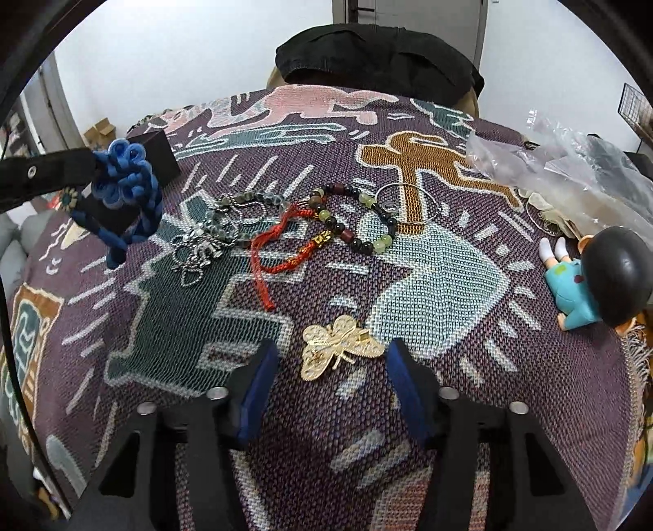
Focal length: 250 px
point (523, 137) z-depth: 10.8 in.
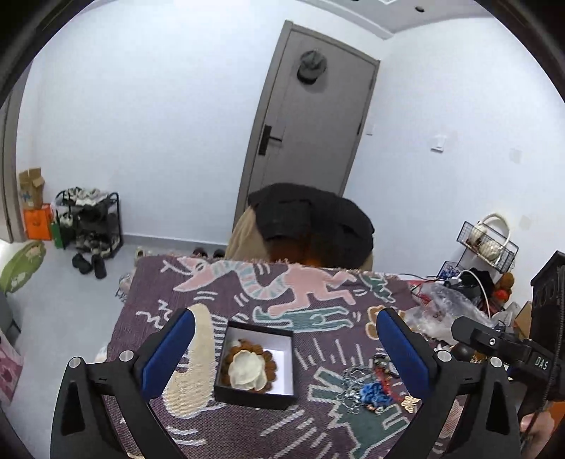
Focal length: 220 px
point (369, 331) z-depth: 17.0 in.
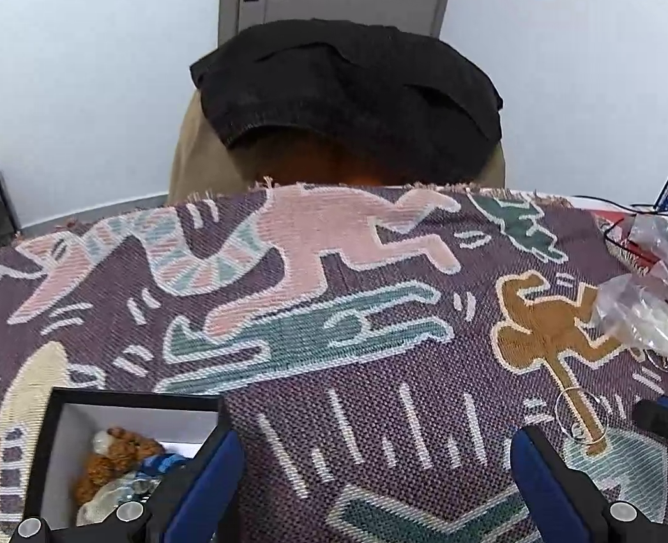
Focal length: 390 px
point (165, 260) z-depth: 13.0 in.
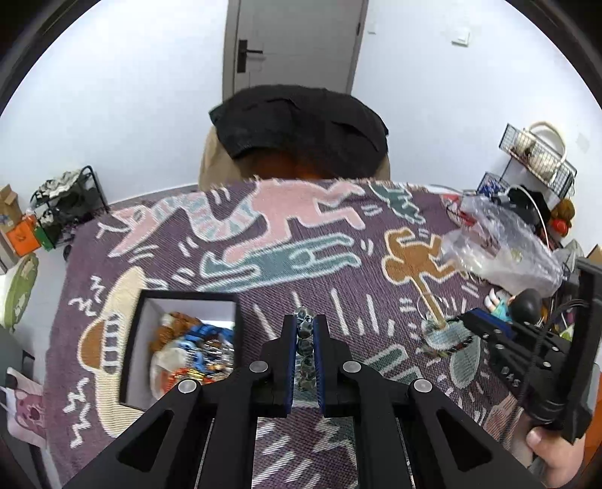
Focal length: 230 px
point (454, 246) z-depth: 12.3 in.
